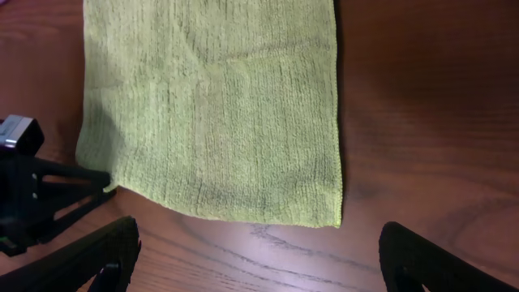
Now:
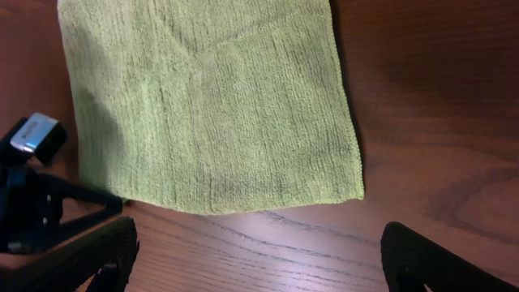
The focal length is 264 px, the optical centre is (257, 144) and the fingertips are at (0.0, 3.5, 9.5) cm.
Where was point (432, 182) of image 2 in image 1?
[430, 210]
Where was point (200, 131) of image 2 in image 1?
[200, 137]
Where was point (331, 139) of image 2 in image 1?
[318, 167]
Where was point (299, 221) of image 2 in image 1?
[301, 245]
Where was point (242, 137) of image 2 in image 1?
[237, 151]
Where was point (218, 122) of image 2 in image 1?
[217, 133]
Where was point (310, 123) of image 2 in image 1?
[302, 150]
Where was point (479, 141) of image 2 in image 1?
[473, 171]
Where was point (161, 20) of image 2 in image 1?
[178, 26]
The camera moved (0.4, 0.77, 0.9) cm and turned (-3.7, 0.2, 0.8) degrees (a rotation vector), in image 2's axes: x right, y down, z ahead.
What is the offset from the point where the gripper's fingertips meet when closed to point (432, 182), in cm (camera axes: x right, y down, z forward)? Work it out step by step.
Same point in image 1: (430, 210)
Lens distortion: small
Without the rotation = (430, 210) rotated by (3.7, -0.2, -0.8) degrees = (427, 190)
Disparity in y = 190 − 182 = 8 px, too small to triangulate
Depth by eye ≈ 18.1 cm
Right of the camera ≈ 12.2 cm
Down from the camera ≈ 2.6 cm
From the fingertips = (right, down, depth) − fingertips = (12.2, 2.6, 18.1) − (0.0, 3.5, 9.5) = (12.2, -0.9, 8.6) cm
Is that point where the fingertips would close? no
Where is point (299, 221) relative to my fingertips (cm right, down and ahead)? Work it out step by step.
Same point in image 1: (301, 245)
Lens distortion: small
Without the rotation = (301, 245) rotated by (3.7, -0.2, -0.8) degrees = (300, 225)
Disparity in y = 225 − 221 = 4 px, too small to triangulate
Depth by eye ≈ 21.8 cm
Right of the camera = (x − centre x) × depth ÷ focal length = (299 − 257) × 21.8 ÷ 264 = 3.5 cm
Down from the camera = (y − centre y) × depth ÷ focal length = (221 − 144) × 21.8 ÷ 264 = 6.4 cm
From the fingertips = (right, down, depth) − fingertips = (3.5, 6.4, 21.8) − (0.0, 3.5, 9.5) = (3.5, 2.9, 12.3) cm
Is that point where the fingertips would close? no
